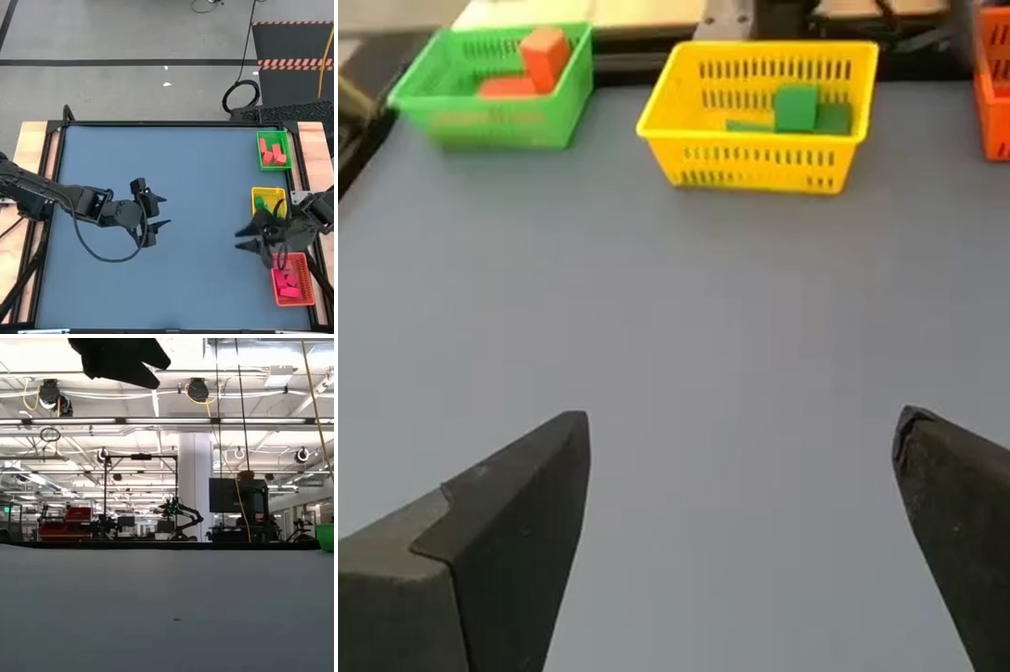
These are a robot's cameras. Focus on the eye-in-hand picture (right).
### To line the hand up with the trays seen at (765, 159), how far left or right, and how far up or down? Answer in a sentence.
The end effector points straight at the trays seen at (765, 159) after shifting 4.2 centimeters right and 3.2 centimeters up.

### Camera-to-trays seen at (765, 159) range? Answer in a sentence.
From the lens, the trays seen at (765, 159) are about 40.5 centimeters away.

